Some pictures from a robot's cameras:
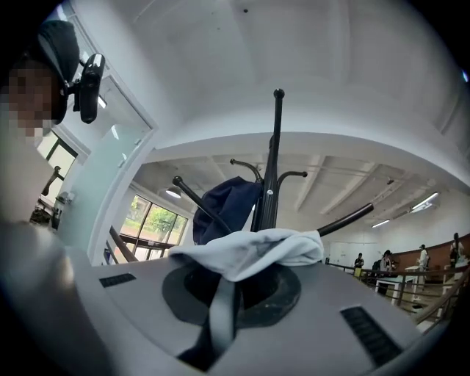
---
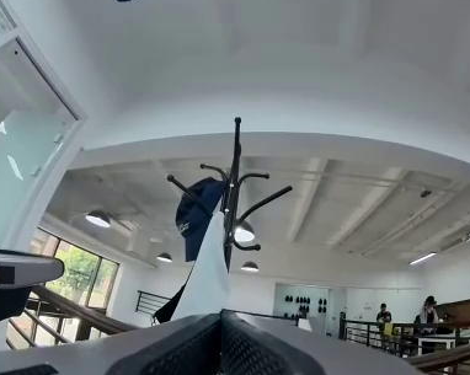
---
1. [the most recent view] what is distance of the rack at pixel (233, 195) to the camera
577 millimetres
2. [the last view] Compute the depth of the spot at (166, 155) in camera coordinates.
1379 millimetres
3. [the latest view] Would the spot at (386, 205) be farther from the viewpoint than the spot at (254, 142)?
yes
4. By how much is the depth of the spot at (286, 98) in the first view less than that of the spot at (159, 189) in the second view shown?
3047 millimetres
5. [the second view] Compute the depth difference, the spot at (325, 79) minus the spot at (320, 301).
-3782 millimetres
